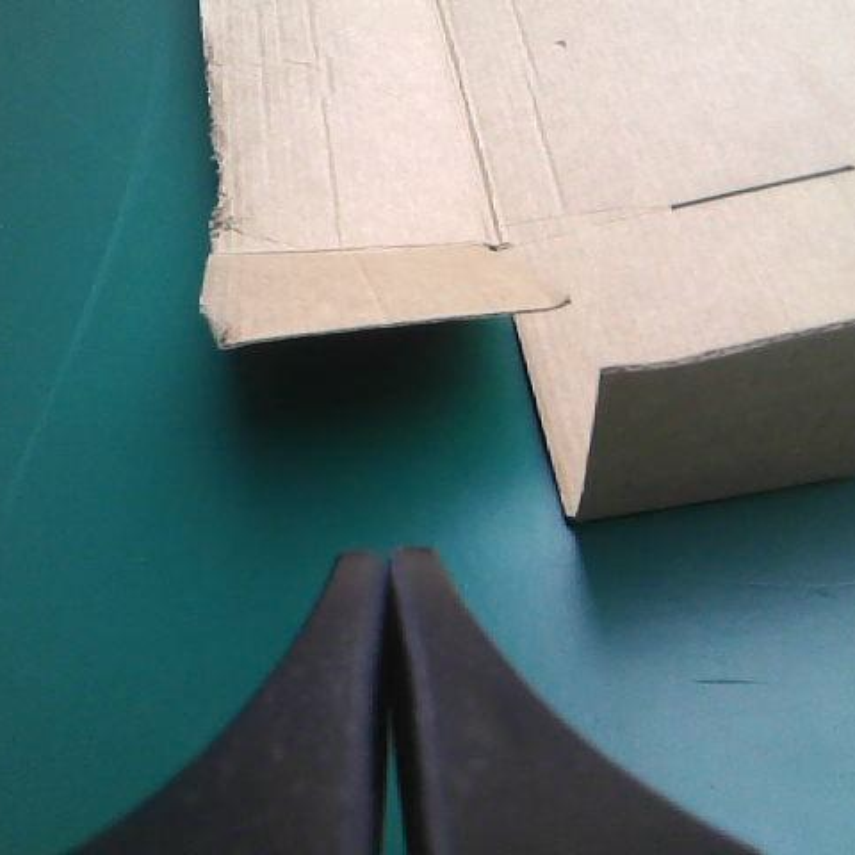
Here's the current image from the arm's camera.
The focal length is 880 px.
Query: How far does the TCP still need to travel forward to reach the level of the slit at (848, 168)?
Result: 19 cm more.
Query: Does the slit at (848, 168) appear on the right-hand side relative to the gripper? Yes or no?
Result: Yes.
